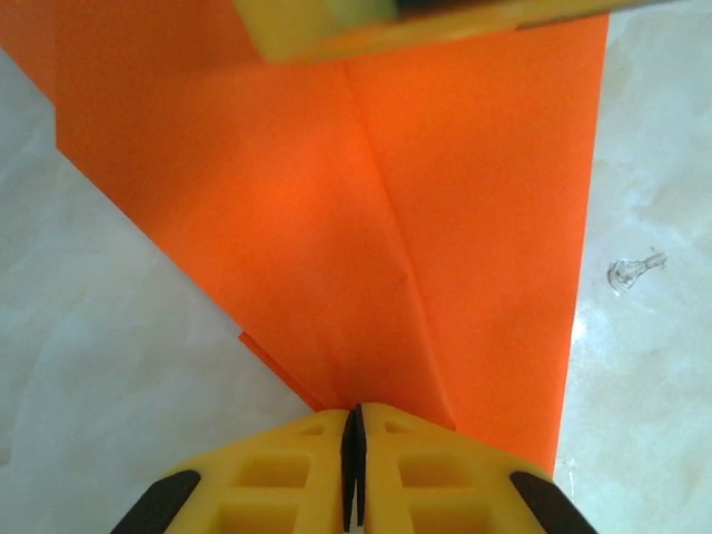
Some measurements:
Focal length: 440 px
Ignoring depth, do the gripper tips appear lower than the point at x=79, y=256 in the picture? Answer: Yes.
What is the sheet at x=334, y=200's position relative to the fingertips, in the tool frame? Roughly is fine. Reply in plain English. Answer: The sheet at x=334, y=200 is 4 mm to the left, 46 mm up and 15 mm forward.
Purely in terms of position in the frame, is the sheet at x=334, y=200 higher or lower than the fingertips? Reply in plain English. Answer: The sheet at x=334, y=200 is higher in the frame.
